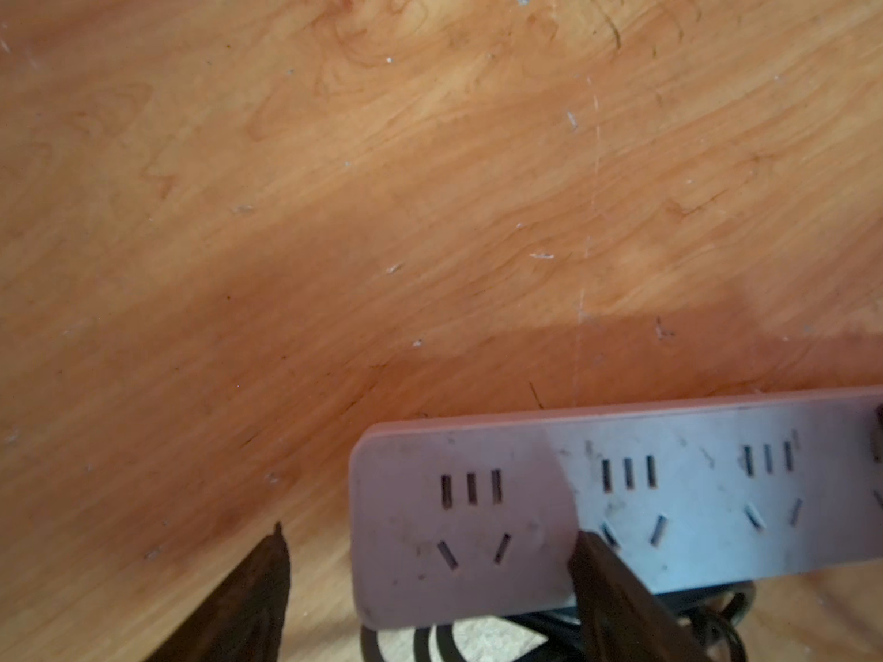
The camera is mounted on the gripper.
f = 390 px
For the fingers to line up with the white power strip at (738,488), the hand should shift 8 centimeters right.
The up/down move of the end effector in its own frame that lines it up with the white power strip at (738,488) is 1 centimeter up.
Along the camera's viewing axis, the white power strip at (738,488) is 10 centimeters out.
